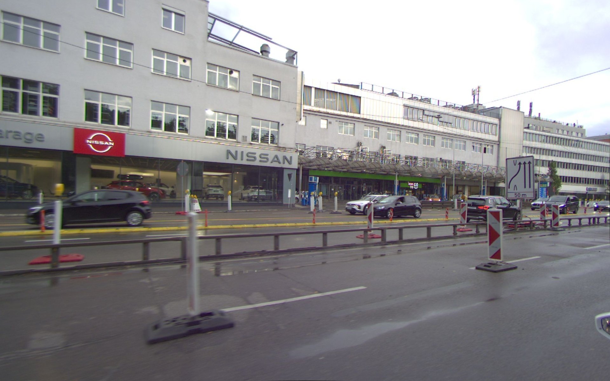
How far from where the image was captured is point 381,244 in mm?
9173

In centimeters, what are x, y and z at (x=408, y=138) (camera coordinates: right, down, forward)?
(1724, -896, 5359)

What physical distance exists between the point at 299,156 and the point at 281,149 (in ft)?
16.2

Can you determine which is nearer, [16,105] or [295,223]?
[295,223]

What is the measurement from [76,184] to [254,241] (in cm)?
1890

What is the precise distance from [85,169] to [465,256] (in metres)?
24.3

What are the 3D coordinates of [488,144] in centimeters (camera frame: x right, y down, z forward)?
(4025, -1034, 6932)

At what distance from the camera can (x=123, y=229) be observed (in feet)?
36.2

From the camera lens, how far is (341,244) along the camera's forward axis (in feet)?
29.2

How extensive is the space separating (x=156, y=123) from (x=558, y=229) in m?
30.8

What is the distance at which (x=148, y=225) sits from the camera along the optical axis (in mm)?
11495

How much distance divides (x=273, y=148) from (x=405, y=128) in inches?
1225

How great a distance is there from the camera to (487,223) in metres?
6.89

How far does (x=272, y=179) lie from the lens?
2763 inches

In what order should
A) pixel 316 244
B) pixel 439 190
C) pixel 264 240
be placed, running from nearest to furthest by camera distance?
pixel 316 244 → pixel 264 240 → pixel 439 190

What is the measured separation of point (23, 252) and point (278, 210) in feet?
54.0

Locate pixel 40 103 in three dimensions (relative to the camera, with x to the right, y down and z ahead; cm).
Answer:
(-1757, -565, 2061)

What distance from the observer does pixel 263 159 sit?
96.8 ft

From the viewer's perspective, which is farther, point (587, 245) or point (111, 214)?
point (111, 214)

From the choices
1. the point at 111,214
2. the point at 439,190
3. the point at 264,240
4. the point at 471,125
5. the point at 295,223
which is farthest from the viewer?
the point at 471,125

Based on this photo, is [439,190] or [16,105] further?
[439,190]

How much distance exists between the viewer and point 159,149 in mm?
24371

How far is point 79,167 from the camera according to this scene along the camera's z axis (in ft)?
71.1
